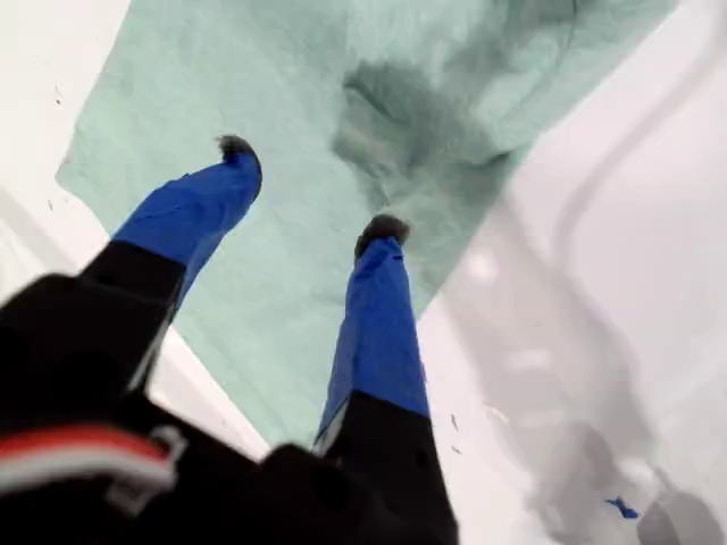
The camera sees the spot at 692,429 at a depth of 250mm.
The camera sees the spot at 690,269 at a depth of 225mm.
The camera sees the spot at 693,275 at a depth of 225mm.
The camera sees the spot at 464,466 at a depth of 314mm.
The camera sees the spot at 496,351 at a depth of 277mm.
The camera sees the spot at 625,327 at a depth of 244mm.
